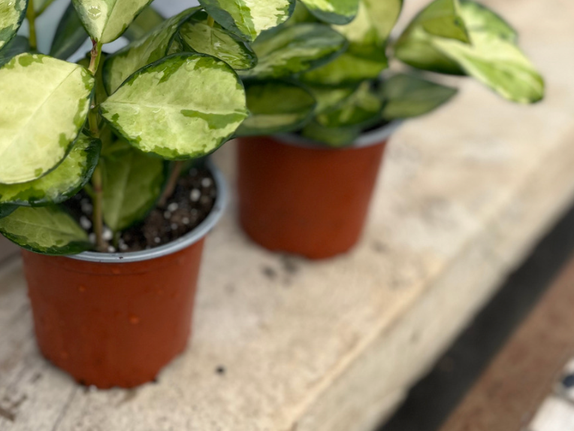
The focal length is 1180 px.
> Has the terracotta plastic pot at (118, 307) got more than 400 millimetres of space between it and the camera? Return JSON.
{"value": true}
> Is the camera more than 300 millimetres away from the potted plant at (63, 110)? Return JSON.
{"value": true}
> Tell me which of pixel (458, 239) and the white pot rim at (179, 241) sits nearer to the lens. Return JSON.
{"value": "white pot rim at (179, 241)"}
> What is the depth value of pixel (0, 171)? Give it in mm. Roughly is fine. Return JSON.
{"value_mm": 508}
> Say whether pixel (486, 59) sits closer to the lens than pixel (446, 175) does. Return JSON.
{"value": true}
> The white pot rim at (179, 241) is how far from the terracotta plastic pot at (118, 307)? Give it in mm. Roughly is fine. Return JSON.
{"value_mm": 52}
